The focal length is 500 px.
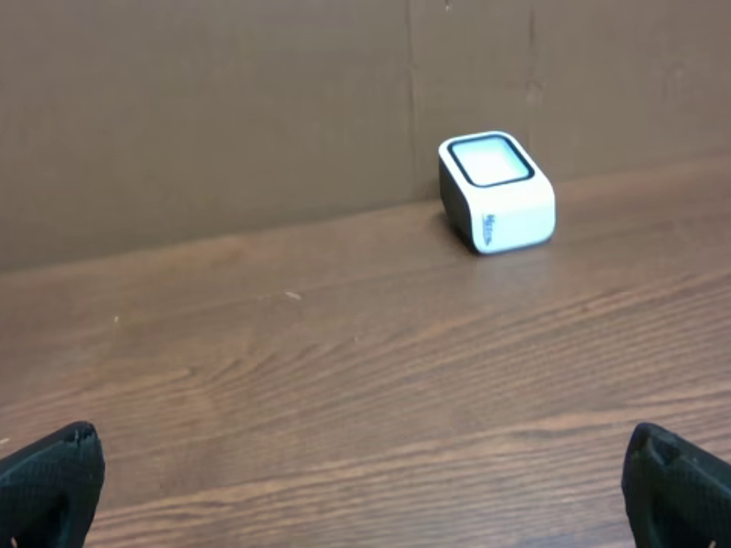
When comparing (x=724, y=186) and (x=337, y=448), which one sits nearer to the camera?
(x=337, y=448)

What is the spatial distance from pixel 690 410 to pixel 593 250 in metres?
0.213

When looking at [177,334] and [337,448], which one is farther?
[177,334]

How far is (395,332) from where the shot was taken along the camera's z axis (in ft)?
1.348

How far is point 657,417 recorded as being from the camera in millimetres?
308

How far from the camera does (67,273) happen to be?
1.890 feet

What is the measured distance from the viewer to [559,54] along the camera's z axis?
58.7 cm

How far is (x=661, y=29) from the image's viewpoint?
58.9cm

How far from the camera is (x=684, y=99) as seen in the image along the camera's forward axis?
25.09 inches

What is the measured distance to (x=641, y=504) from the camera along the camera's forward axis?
0.289ft

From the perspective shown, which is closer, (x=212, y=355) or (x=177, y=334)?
(x=212, y=355)

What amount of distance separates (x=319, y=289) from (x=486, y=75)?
13.00 inches

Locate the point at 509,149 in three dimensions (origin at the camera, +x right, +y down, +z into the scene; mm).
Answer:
(154, -133, 533)

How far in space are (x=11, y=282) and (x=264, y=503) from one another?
477 millimetres

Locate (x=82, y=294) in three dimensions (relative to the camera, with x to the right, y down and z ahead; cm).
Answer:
(-30.6, 2.2, 52.8)

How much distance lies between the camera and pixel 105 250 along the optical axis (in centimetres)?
63.2

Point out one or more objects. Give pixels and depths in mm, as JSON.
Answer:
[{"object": "cardboard wall", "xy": [172, 124], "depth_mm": 568}]

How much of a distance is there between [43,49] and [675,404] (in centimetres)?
66.0
